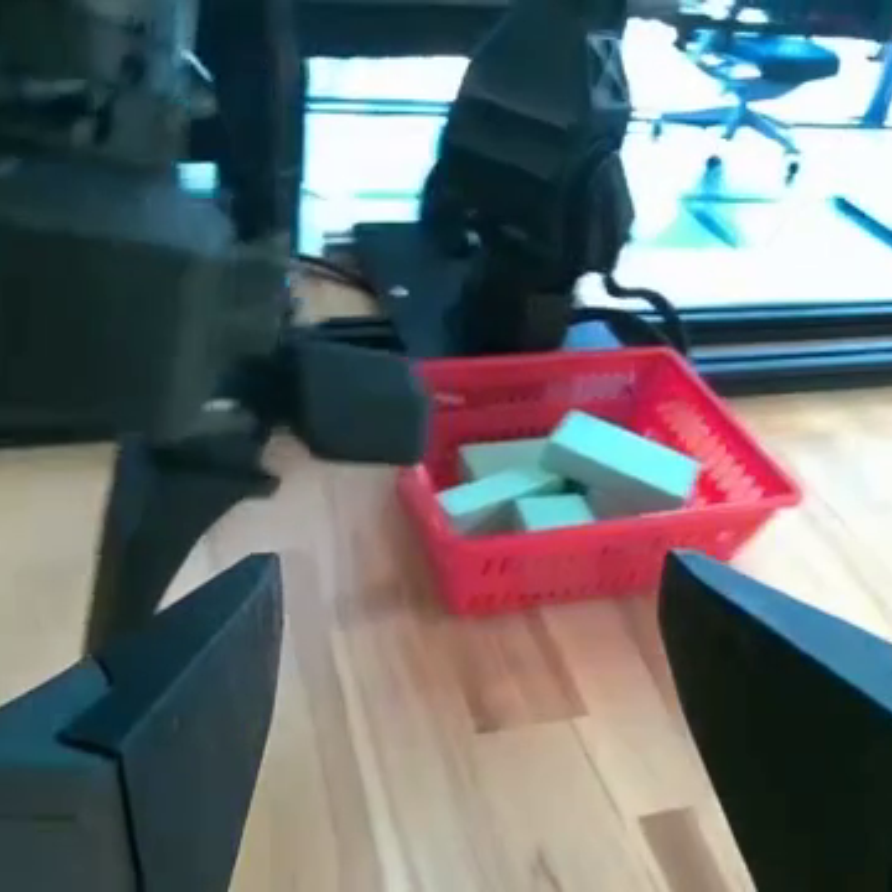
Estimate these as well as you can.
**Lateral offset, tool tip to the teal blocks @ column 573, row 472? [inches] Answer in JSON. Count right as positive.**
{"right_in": 2.4}

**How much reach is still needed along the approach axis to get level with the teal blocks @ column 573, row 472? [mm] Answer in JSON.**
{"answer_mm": 226}

